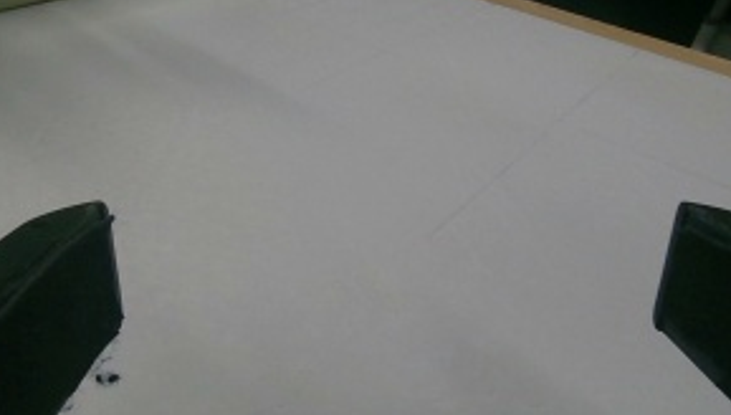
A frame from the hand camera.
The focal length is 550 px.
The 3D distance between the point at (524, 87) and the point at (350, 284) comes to 19.9 centimetres.
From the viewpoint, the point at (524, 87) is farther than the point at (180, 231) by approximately 12.8 centimetres.
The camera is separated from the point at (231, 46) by 33.8 centimetres.
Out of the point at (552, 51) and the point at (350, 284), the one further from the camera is the point at (552, 51).
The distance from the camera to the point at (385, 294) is 19.1 centimetres.
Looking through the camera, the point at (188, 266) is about 19.1 centimetres away.
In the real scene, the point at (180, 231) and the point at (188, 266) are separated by 1.9 centimetres, point to point.
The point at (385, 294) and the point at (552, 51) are 26.6 centimetres apart.
